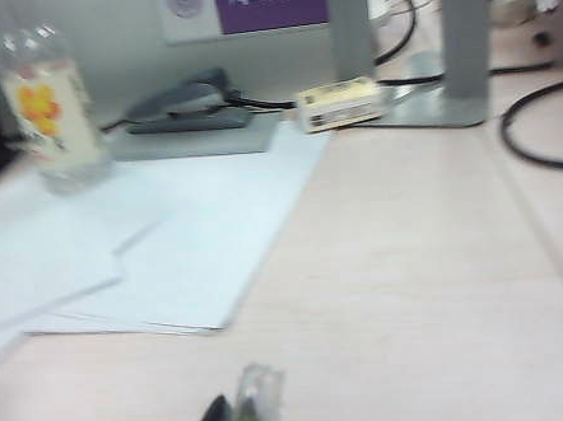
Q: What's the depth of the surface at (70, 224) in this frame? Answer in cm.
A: 48.1 centimetres
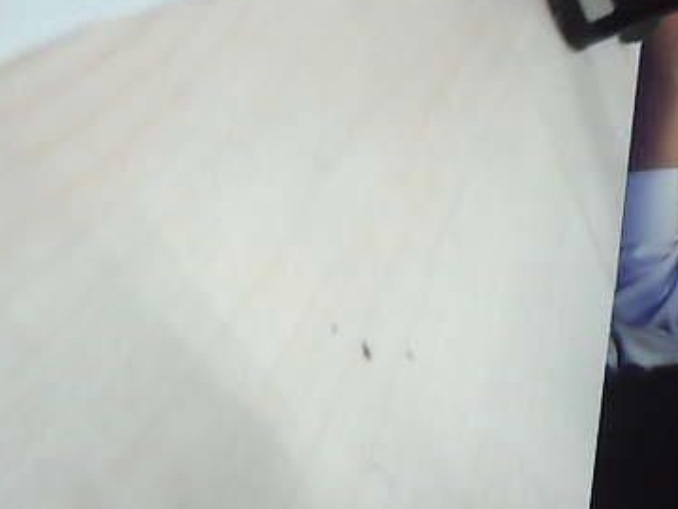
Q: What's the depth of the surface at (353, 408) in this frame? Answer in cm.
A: 21.0 centimetres
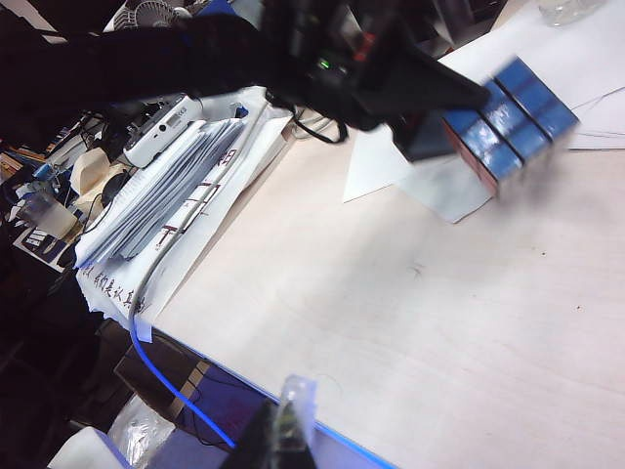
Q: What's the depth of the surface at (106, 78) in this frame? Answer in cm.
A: 32.4 centimetres
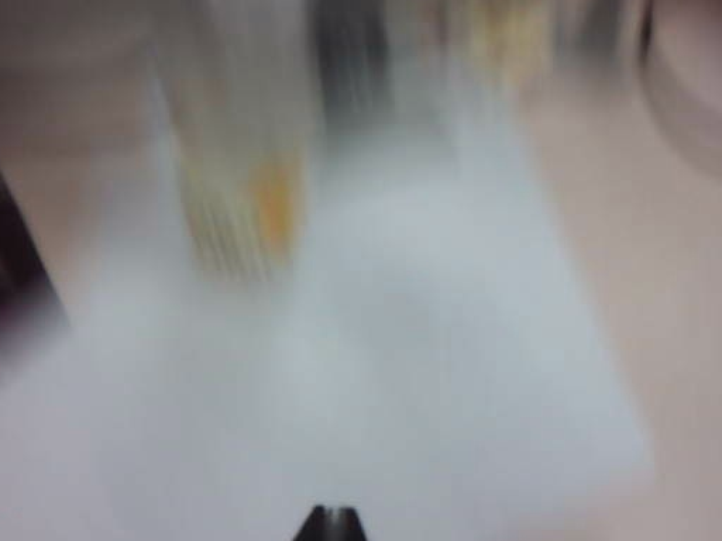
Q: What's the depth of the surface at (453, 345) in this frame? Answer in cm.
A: 39.6 centimetres
